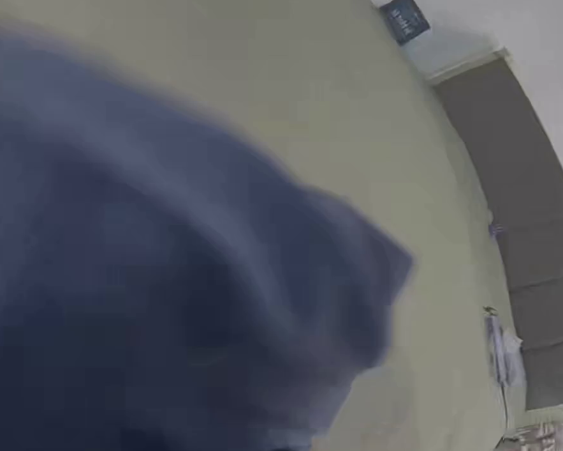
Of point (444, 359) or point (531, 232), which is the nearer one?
point (444, 359)

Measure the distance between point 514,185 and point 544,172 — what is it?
10.6 cm

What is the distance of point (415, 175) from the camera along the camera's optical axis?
45.9 centimetres

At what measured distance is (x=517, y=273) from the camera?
84.1 cm

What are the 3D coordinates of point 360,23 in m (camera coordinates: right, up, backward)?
(0.139, 0.378, -0.605)

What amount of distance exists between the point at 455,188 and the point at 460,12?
2.507 feet

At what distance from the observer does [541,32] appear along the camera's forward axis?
103.0 cm

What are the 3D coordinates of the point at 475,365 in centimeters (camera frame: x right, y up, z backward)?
(28.5, -19.1, -44.9)

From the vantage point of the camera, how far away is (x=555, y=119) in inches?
57.64

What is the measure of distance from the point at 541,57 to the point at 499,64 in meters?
0.302

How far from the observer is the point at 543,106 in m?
1.391

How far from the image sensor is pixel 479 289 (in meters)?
0.600

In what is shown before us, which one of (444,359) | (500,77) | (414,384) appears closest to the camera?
(414,384)

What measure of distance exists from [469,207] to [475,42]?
2.602 feet

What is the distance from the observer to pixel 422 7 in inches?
39.63

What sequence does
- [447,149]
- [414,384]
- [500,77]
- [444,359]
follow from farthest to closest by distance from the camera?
[500,77] → [447,149] → [444,359] → [414,384]

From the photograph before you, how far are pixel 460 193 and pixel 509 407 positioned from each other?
48.2 centimetres

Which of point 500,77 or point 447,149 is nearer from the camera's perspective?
point 447,149

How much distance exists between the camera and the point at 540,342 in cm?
74.6

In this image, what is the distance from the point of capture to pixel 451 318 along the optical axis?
40.6 centimetres

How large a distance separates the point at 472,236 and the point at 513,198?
0.377 m

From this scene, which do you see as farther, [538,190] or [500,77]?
[500,77]

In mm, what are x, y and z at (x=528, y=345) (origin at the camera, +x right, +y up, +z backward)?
(648, -278, -760)
